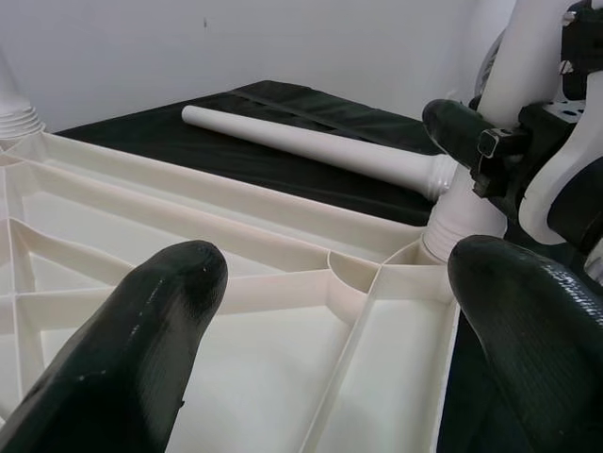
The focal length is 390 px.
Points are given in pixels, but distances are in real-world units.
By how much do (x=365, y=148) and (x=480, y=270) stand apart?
340 mm

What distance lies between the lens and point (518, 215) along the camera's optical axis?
186 millimetres

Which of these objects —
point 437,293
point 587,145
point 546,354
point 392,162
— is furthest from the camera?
point 392,162

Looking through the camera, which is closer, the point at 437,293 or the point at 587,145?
the point at 587,145

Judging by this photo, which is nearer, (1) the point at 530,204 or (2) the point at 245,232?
(1) the point at 530,204

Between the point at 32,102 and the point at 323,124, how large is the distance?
0.36 metres

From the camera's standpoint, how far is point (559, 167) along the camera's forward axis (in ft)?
0.53

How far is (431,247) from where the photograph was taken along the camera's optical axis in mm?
253

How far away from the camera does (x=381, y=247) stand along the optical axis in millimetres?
289

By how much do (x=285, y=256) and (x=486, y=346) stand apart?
0.629 ft

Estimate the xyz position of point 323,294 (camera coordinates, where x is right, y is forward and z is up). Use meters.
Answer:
(0.013, 0.254, -0.046)

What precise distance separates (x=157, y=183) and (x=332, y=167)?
197 millimetres

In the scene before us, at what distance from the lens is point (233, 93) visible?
65.9cm

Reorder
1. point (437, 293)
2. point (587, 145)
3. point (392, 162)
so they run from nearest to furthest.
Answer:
point (587, 145)
point (437, 293)
point (392, 162)

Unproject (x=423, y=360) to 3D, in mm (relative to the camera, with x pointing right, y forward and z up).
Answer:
(69, 217, -78)

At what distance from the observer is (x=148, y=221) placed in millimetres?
312

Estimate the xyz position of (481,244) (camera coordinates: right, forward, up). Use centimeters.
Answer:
(4.3, 9.0, -0.5)

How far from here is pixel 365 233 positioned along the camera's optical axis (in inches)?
11.55

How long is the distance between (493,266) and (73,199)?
0.37 meters

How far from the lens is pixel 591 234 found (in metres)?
0.15

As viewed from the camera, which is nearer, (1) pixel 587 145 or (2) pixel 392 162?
(1) pixel 587 145

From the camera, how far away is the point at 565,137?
163 millimetres

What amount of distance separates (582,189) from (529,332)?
0.12 meters
